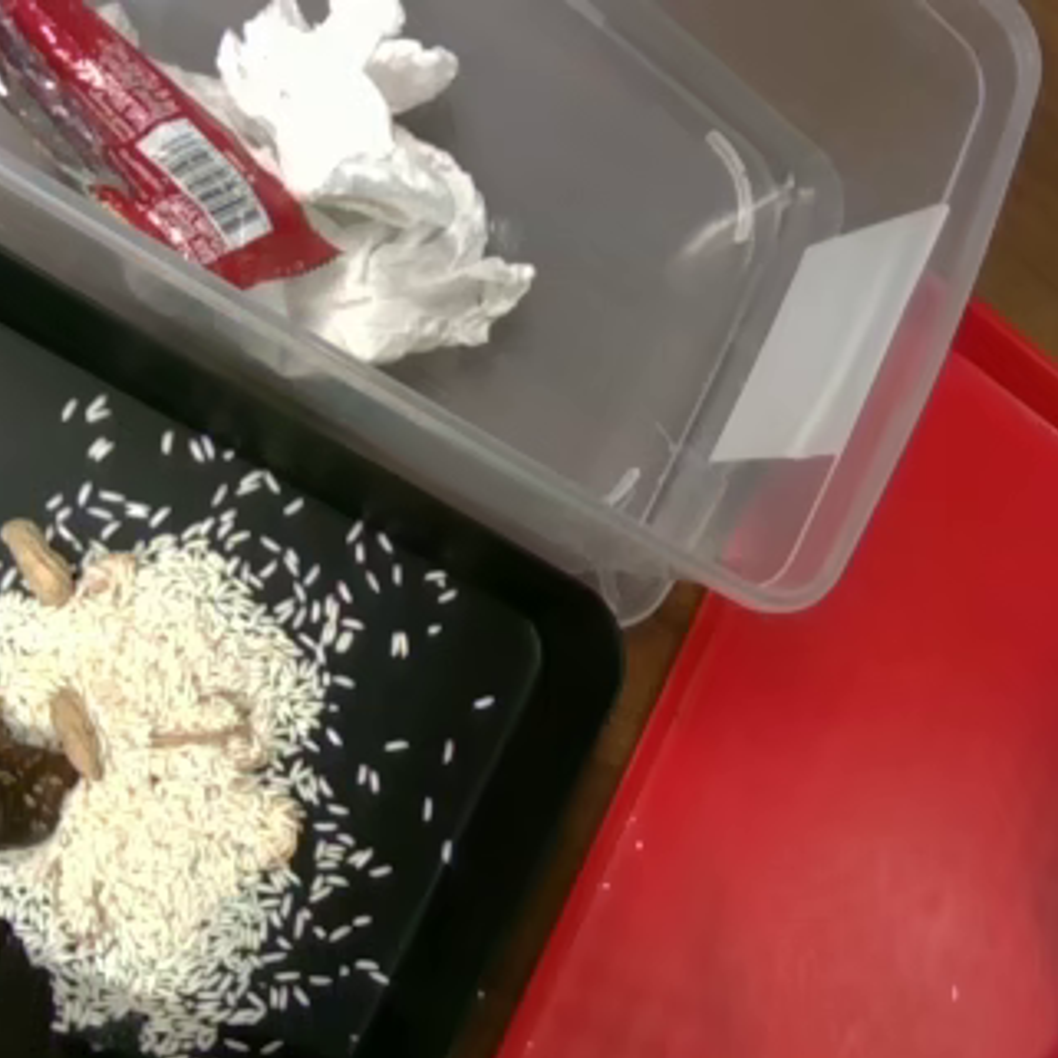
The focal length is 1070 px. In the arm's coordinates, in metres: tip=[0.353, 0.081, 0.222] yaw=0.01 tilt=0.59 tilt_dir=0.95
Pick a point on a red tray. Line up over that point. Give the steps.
Red tray: pixel (789, 1023)
Going straight down, the gripper lands at: (259, 720)
Offset right in the image ~ 0.188 m
Offset up in the image ~ -0.115 m
Image right, in the arm's axes = (cos(yaw), sin(yaw)) = (cos(0.01), sin(0.01)) = (1.000, 0.010)
Image up, in the arm's axes = (-sin(yaw), cos(yaw)) = (-0.010, 1.000)
Move = offset right * image right + offset up * image up = 0.188 * (1.000, 0.010) + (-0.115) * (-0.010, 1.000) = (0.189, -0.113) m
Target = tip + move = (0.353, 0.081) + (0.189, -0.113) = (0.542, -0.032) m
Distance to move = sqrt(0.189**2 + (-0.113)**2) = 0.220 m
Lined up already (within 0.02 m)? 0.220 >= 0.02, so no
